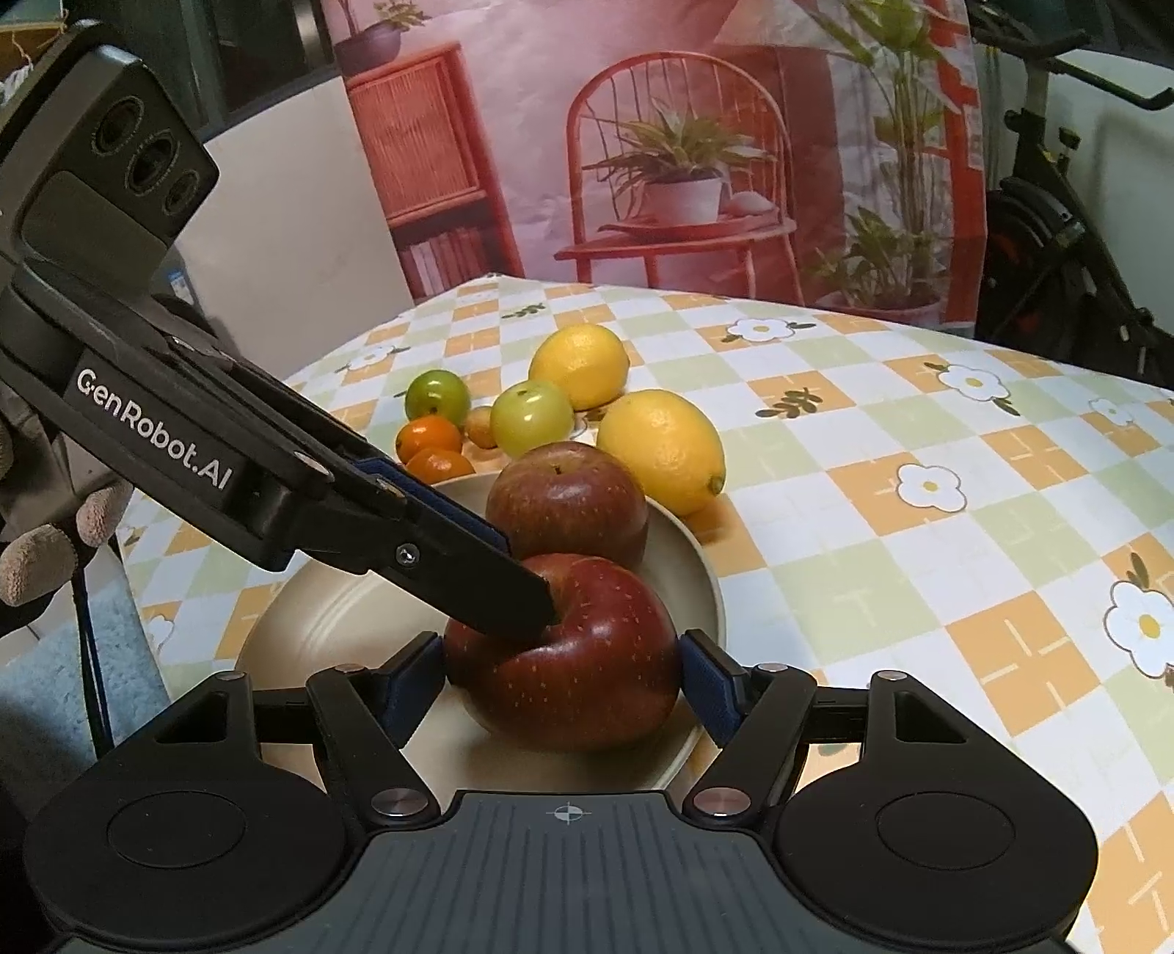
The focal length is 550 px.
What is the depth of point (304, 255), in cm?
111.5
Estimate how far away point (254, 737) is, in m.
0.064
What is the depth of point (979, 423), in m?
0.257
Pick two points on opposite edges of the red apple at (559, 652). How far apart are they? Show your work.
Physical span ≈ 5.8 cm
Edges: (445, 652), (677, 652)
Span in pixels = 677 - 445 = 232 px
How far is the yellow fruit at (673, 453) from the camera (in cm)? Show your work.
Physical span ≈ 6.2 cm
Edges: (619, 399), (716, 496)
Span in pixels = √((716 - 619)² + (496 - 399)²) = 137 px
Depth = focal length · physical span / span in pixels = 550 · 6.2 / 137 = 24.9 cm
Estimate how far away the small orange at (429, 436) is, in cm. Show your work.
Physical span ≈ 3.9 cm
Edges: (394, 444), (458, 430)
Span in pixels = √((458 - 394)² + (444 - 430)²) = 66 px
Depth = focal length · physical span / span in pixels = 550 · 3.9 / 66 = 32.5 cm
